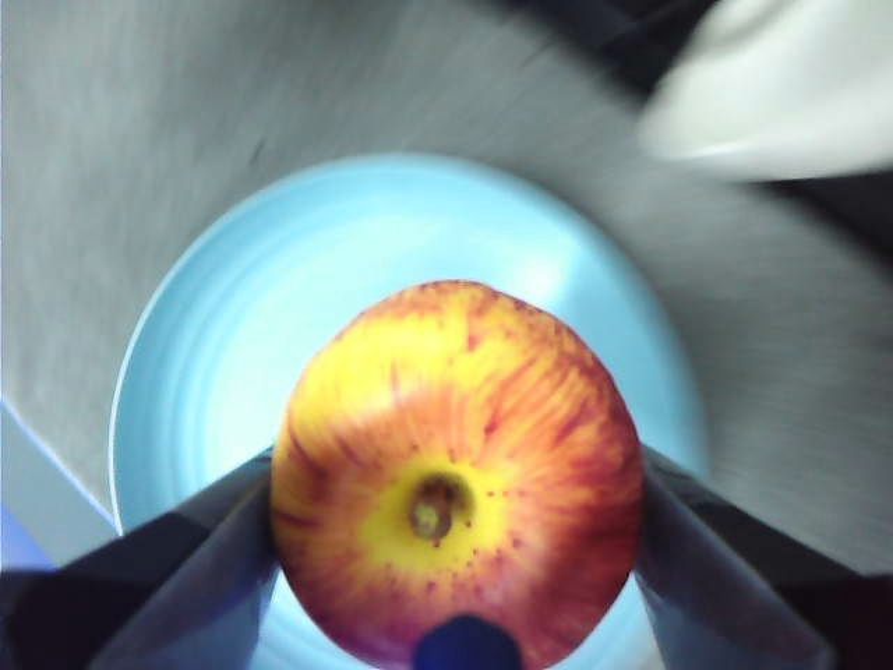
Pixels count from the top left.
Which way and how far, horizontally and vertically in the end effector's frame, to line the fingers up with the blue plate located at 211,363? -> Left 9.4 cm, down 2.6 cm.
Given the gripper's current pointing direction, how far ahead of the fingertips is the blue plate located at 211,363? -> About 10.7 cm.
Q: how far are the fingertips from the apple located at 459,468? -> About 4.0 cm.
